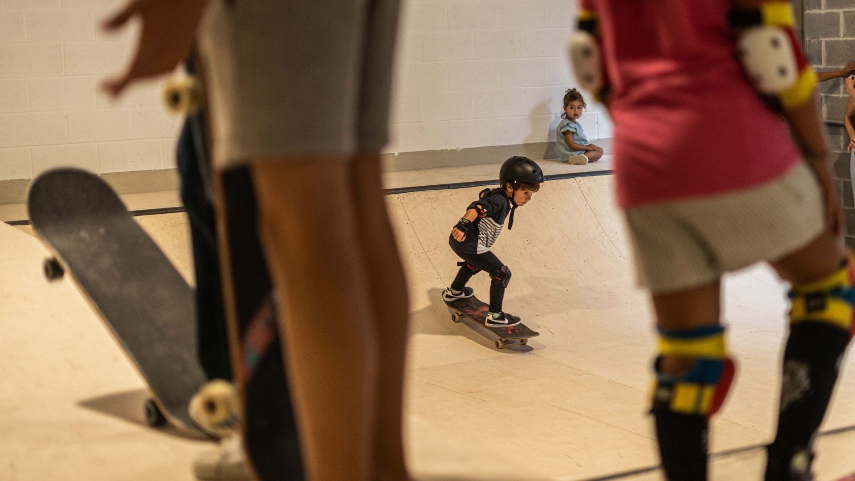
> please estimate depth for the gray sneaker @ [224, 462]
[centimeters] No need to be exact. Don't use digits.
Three hundred three centimetres.
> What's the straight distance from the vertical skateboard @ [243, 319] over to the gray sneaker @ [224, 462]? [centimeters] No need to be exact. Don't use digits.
Fifty-seven centimetres.
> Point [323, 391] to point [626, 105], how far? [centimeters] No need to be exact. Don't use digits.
Eighty-eight centimetres.
